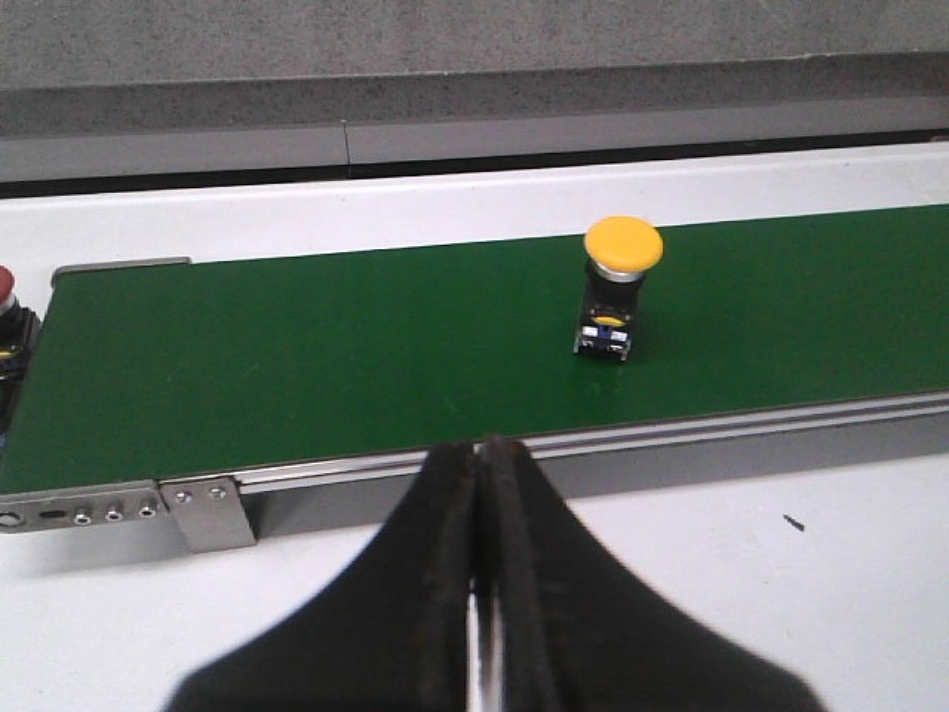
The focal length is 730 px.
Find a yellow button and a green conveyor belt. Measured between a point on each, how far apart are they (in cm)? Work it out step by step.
Yellow button: pixel (625, 244), depth ~ 34.6 cm
Green conveyor belt: pixel (175, 370), depth ~ 38.4 cm
Difference across the image ~ 23.7 cm
Depth difference = 38.4 - 34.6 = 3.8 cm
Distance = sqrt(difference across the image**2 + depth difference**2) = sqrt(23.7**2 + 3.8**2) = 24.0 cm
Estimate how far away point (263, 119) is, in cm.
55.3
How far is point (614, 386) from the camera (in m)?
0.385
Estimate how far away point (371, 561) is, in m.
0.079
